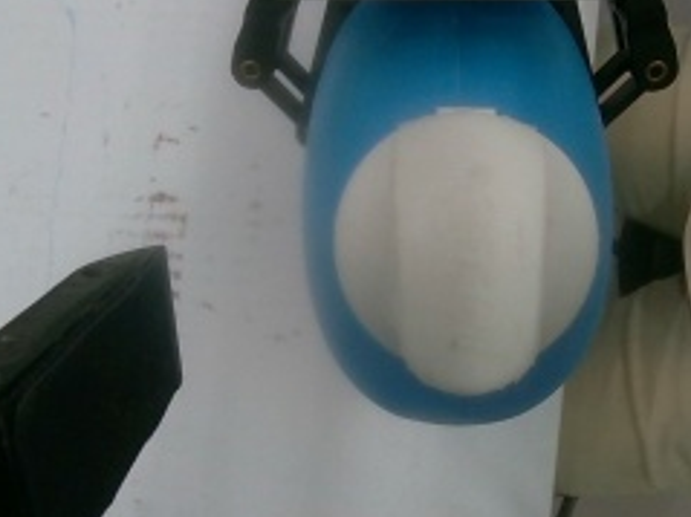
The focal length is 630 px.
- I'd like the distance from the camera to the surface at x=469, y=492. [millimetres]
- 353 millimetres
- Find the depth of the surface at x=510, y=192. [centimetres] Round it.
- 8 centimetres
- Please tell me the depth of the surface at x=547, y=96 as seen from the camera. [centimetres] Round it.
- 10 centimetres
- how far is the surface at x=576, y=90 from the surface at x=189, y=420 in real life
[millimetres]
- 315 millimetres
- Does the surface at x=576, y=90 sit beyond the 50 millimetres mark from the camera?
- Yes
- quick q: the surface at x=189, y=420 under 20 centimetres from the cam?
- No
